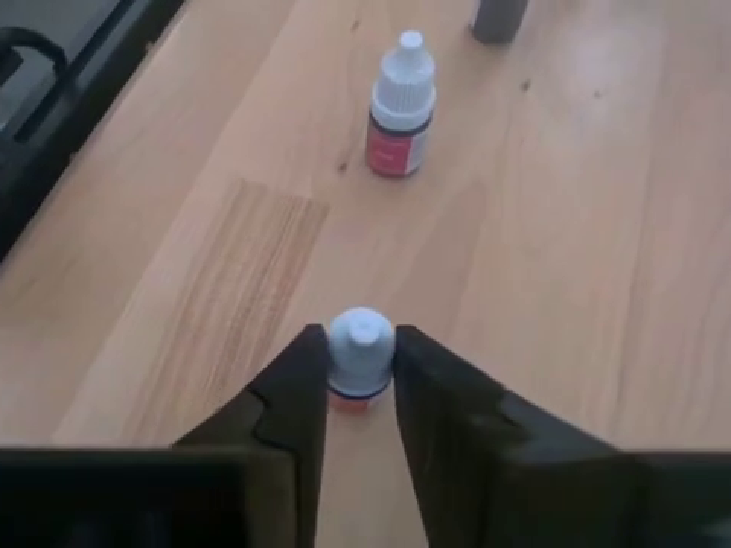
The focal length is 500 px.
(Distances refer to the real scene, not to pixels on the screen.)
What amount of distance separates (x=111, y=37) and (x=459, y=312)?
172 millimetres

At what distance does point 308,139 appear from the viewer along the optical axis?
17.2 centimetres

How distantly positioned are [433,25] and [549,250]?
104mm

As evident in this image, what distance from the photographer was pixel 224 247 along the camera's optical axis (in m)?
0.15

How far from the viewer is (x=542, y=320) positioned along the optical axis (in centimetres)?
14.7

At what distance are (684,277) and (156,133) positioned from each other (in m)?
0.18

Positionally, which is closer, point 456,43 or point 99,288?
point 99,288

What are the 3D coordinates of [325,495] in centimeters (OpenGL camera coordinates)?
(-1.1, -5.7, -12.5)

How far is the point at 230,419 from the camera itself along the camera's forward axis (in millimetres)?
63

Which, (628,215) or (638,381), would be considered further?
(628,215)

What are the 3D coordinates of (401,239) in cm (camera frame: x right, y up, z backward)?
(1.1, 1.1, -15.6)

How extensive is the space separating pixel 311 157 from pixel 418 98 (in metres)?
0.05

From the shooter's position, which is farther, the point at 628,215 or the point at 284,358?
the point at 628,215

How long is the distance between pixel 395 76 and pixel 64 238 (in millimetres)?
116

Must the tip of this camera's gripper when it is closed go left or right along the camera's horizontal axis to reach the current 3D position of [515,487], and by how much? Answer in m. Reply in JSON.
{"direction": "right", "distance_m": 0.018}

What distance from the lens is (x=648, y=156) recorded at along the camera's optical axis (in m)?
0.17

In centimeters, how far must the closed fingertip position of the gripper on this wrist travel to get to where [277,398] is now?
4.1

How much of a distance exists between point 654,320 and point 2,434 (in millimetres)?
187

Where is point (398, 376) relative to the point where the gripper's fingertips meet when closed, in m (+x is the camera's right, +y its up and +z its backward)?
(0.007, -0.003, 0.006)

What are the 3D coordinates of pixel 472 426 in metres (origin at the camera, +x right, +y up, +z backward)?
(0.014, -0.021, -0.069)

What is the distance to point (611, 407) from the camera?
138mm

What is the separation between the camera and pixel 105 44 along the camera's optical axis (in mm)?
185

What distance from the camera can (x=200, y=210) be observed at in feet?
0.52

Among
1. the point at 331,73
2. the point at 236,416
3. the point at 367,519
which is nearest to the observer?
the point at 236,416

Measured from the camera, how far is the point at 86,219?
156 millimetres

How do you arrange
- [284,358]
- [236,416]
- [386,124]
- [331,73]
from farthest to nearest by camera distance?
[331,73], [386,124], [284,358], [236,416]

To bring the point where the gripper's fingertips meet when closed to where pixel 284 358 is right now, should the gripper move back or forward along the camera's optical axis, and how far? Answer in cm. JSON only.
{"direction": "back", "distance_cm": 2.5}
